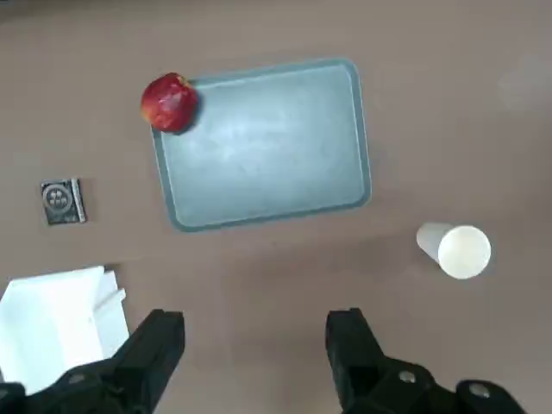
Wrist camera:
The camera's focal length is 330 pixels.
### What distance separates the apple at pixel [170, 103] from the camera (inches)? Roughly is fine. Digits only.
20

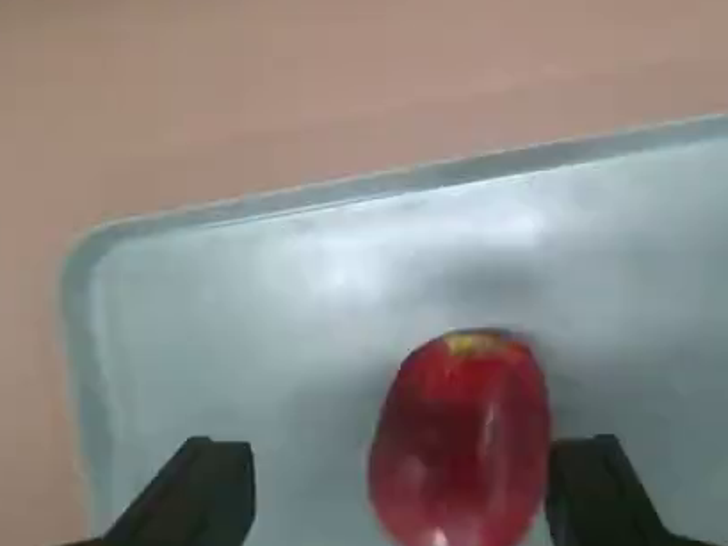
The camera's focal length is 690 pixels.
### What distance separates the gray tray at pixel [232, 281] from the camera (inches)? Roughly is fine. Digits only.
13

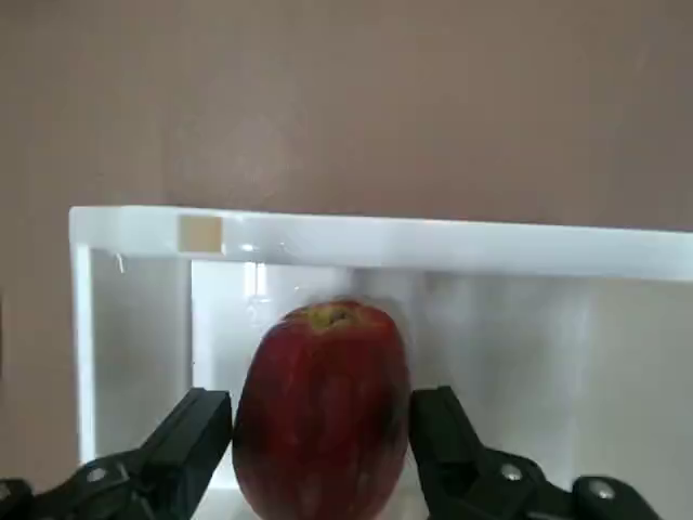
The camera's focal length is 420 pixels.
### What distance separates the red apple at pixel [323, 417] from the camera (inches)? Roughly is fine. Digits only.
5

